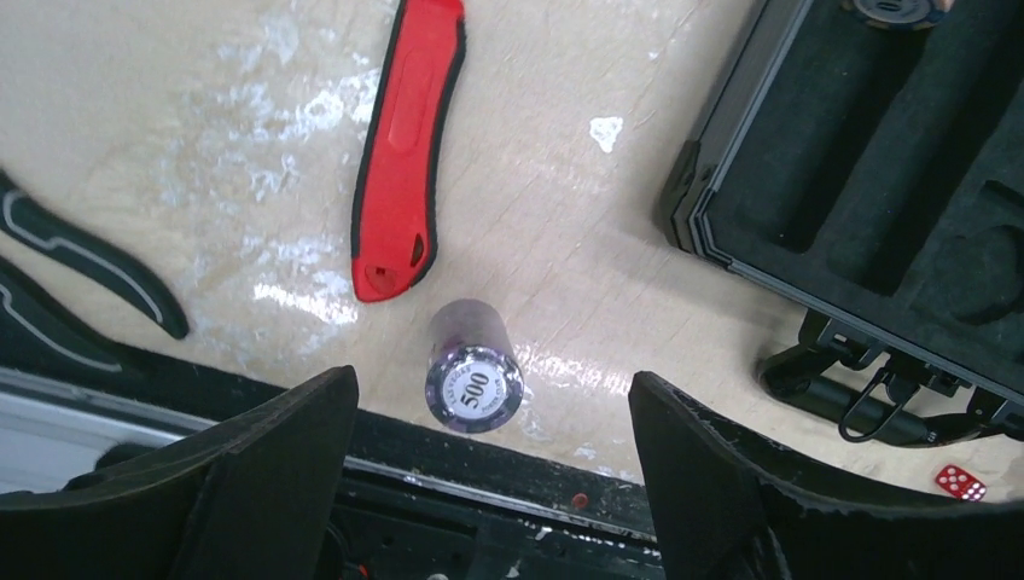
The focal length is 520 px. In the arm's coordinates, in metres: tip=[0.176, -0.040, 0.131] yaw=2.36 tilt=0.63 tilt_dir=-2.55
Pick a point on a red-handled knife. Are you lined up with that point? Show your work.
Red-handled knife: at (393, 206)
Going straight down, the gripper lands at: (469, 285)
Gap right in the image ≈ -0.035 m
Gap up in the image ≈ 0.043 m
Image right, in the arm's axes = (cos(yaw), sin(yaw)) = (cos(2.36), sin(2.36)) = (-0.710, 0.704)
Image up, in the arm's axes = (-sin(yaw), cos(yaw)) = (-0.704, -0.710)
Move = gap right × image right + gap up × image up = -0.035 × (-0.710, 0.704) + 0.043 × (-0.704, -0.710) = (-0.005, -0.055) m
Target = tip + move = (0.176, -0.040) + (-0.005, -0.055) = (0.171, -0.095) m
Distance to move = √((-0.005)² + (-0.055)²) = 0.055 m
Lined up (within 0.02 m)? 0.055 ≥ 0.02, so no
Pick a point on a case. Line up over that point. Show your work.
Case: at (844, 192)
Going straight down, the gripper lands at: (469, 285)
Gap right in the image ≈ 0.160 m
Gap up in the image ≈ 0.050 m
Image right, in the arm's axes = (cos(yaw), sin(yaw)) = (cos(2.36), sin(2.36)) = (-0.710, 0.704)
Image up, in the arm's axes = (-sin(yaw), cos(yaw)) = (-0.704, -0.710)
Move = gap right × image right + gap up × image up = 0.160 × (-0.710, 0.704) + 0.050 × (-0.704, -0.710) = (-0.149, 0.077) m
Target = tip + move = (0.176, -0.040) + (-0.149, 0.077) = (0.027, 0.037) m
Distance to move = √((-0.149)² + 0.077²) = 0.168 m
Lined up before moving (within 0.02 m)? 0.168 ≥ 0.02, so no
